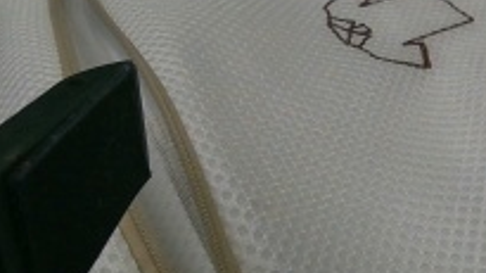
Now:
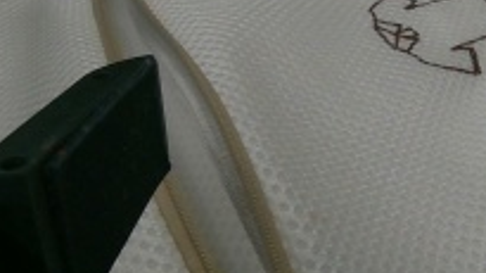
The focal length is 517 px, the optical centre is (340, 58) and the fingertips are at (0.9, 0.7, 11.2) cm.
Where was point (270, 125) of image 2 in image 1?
[217, 117]
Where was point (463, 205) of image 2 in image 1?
[407, 192]
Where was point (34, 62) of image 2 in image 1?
out of view
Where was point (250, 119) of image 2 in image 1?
[196, 112]
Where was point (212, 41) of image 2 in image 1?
[162, 38]
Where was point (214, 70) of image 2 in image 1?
[163, 65]
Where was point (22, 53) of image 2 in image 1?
out of view
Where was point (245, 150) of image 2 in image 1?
[190, 142]
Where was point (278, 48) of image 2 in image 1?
[229, 44]
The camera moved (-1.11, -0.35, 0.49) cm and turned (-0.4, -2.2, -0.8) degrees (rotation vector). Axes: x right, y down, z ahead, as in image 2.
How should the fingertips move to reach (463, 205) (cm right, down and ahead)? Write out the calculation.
Match in image 1: (407, 192)
Lens distortion: small
Without the rotation = (407, 192) rotated by (0.4, 2.2, 0.8) degrees = (425, 190)
Shift in x = 425 - 463 = -38 px
Pixels from centre = 425 - 340 = 85 px
Depth = (focal length × move right - pixels from centre × move ahead) / shift = (517 × (-1.11) - 85 × 0.49) / (-38) = (-573.87 - 41.65) / (-38) = -615.52 / (-38) = 16.2 cm
Right of the camera = (x - centre x) × depth / focal length = (463 - 340) × 16.2 / 517 = 3.9 cm
Down from the camera = (y - centre y) × depth / focal length = (205 - 58) × 16.2 / 517 = 4.6 cm
From the fingertips = (right, down, depth) - fingertips = (3.9, 4.6, 16.2) - (0.9, 0.7, 11.2) = (3.0, 3.9, 5.0) cm
Would the fingertips close on that exact spot? no
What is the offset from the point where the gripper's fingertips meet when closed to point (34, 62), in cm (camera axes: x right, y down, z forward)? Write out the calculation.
Match in image 1: out of view, so can't triangulate
Estimated depth ≈ 20.3 cm
Right of the camera = (x - centre x) × depth / focal length = (34 - 340) × 20.3 / 517 = -12.0 cm
Down from the camera = (y - centre y) × depth / focal length = (62 - 58) × 20.3 / 517 = 0.2 cm
From the fingertips = (right, down, depth) - fingertips = (-12.0, 0.2, 20.3) - (0.9, 0.7, 11.2) = (-12.9, -0.5, 9.1) cm
Would the fingertips close on that exact spot? no
